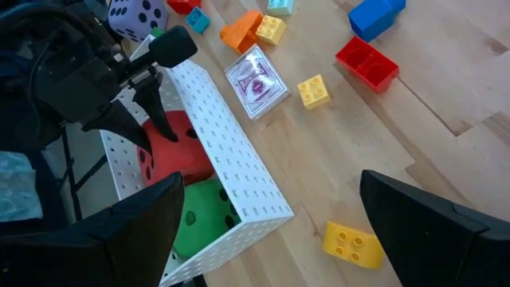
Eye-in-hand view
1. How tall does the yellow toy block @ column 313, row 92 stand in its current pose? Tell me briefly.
I'd say 2.3 centimetres.
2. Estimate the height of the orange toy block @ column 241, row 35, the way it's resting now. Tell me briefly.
It stands 3.1 centimetres high.
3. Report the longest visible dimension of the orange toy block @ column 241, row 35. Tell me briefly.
close to 6.4 centimetres
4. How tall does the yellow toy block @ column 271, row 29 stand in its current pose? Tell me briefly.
It stands 2.2 centimetres high.
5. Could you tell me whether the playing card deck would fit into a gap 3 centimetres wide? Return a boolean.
false
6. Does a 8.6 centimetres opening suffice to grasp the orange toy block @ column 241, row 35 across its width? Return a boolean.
true
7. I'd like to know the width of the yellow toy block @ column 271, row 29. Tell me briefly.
Something like 3.6 centimetres.
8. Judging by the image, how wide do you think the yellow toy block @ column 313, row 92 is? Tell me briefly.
Something like 3.1 centimetres.
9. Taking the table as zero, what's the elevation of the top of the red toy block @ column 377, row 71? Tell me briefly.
Its top is 3.8 centimetres up.
